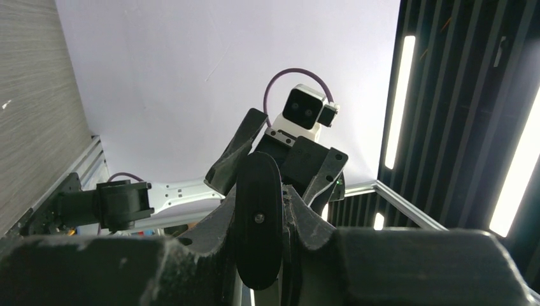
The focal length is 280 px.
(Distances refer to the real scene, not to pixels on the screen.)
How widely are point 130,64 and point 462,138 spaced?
2.34 metres

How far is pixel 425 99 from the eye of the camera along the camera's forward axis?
2.32 m

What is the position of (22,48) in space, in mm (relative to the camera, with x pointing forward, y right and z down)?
(444, -403, -171)

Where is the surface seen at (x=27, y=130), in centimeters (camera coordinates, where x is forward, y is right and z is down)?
(43.2, -38.4, -3.7)

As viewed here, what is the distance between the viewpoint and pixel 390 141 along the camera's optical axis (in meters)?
2.82

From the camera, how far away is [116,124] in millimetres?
737

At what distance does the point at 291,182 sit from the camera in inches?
11.61

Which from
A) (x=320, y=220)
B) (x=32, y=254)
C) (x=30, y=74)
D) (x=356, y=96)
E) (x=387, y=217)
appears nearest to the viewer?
(x=32, y=254)

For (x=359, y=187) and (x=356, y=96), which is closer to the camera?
(x=356, y=96)

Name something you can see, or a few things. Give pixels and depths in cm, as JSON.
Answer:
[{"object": "remote", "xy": [258, 222], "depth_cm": 7.8}]

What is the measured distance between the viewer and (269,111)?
85.6cm

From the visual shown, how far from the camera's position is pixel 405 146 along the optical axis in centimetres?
266.0

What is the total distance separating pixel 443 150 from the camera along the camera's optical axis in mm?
2222

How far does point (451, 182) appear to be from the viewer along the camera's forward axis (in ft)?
7.18

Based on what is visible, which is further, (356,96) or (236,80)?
(356,96)

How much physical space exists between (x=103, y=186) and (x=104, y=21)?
41.4 centimetres

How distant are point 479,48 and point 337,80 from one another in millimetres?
1699

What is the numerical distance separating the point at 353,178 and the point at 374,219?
8.199 ft
